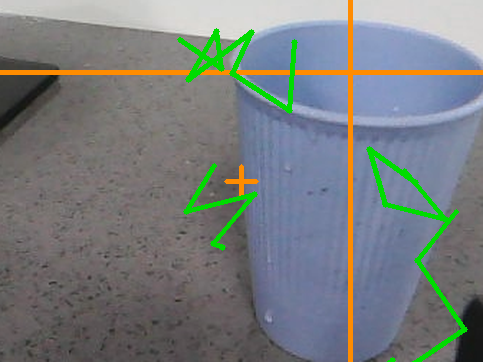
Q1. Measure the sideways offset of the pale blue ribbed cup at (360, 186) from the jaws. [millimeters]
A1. right: 44 millimetres

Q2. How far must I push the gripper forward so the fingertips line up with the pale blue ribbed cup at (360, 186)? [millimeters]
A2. 83 millimetres

